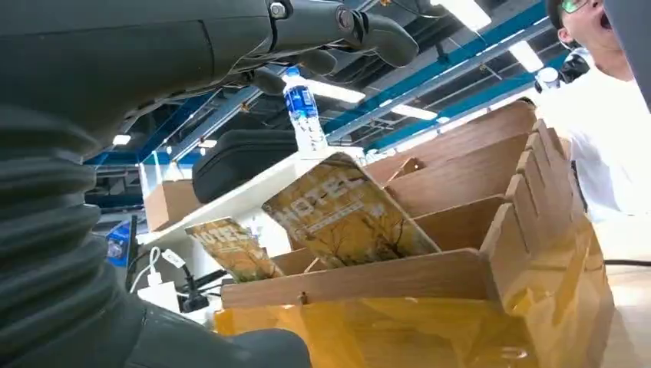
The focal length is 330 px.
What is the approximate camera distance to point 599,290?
0.592 ft

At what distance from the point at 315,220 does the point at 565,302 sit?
0.350 ft

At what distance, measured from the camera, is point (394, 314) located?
0.131 meters

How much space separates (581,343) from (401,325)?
0.248 ft

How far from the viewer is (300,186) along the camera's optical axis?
13.3cm

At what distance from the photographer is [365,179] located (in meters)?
0.122

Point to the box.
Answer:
(475, 176)

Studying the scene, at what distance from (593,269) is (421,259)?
131mm

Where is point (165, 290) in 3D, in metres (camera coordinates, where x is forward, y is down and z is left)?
(0.422, 0.133, 0.203)

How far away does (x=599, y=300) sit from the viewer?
17.6 centimetres

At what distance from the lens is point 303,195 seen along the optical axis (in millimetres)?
136

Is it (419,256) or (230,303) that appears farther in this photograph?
(230,303)

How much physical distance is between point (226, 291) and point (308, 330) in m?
0.082

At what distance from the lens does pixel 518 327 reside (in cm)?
10.0

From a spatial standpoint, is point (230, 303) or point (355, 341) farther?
point (230, 303)

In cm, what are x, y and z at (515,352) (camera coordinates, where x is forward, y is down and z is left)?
(10.1, 5.1, -5.9)

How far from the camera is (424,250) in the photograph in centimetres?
13.1
